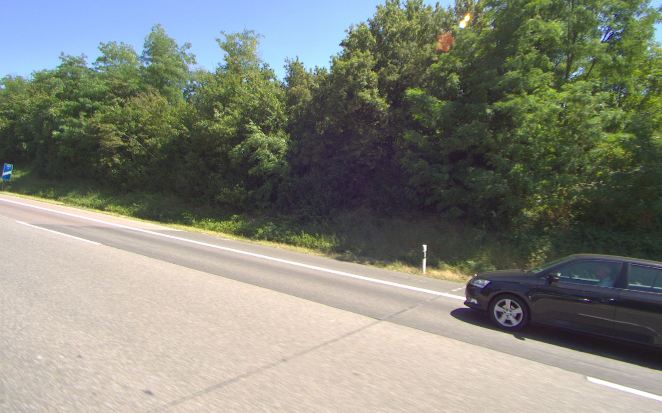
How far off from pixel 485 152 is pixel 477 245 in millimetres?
4342

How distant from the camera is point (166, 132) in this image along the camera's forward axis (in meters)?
29.4

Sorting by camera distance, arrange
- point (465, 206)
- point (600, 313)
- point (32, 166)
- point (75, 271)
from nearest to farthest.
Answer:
point (600, 313), point (75, 271), point (465, 206), point (32, 166)

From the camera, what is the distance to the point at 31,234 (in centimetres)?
1107

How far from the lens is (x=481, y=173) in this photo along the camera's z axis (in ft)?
51.4

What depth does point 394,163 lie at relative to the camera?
61.0ft

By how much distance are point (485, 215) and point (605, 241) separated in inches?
178

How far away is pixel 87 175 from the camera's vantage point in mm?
36097

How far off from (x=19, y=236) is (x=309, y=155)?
46.7 feet

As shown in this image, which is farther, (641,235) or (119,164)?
(119,164)

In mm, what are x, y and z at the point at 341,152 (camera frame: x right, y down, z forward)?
(657, -3230, 22863)

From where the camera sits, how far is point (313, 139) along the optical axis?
70.8 ft

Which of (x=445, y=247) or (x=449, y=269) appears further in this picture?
(x=445, y=247)

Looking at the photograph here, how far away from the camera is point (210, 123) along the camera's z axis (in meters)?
24.2

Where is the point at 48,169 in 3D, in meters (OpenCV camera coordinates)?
(-29.80, -3.77, 39.46)

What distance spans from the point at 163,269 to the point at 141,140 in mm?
29157

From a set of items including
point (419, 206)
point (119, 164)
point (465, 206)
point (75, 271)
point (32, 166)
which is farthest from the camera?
point (32, 166)

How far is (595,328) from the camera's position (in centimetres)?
544

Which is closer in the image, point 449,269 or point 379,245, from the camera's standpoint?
point 449,269

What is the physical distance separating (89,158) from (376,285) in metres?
36.5

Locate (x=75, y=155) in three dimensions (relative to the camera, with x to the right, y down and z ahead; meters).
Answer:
(-24.89, -4.83, 36.55)

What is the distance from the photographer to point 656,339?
5.05m

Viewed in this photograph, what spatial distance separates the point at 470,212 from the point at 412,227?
2743 mm
